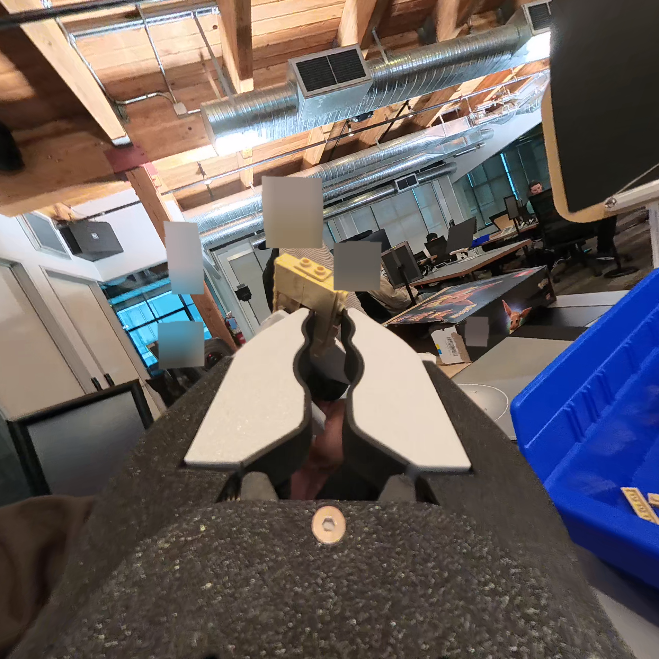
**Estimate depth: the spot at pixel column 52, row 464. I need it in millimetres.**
626

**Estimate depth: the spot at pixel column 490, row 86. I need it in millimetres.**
4672

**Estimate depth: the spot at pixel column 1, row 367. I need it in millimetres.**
1986

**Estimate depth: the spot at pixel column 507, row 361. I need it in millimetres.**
421

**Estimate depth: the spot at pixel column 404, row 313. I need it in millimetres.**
689

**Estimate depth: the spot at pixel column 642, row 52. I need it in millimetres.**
337

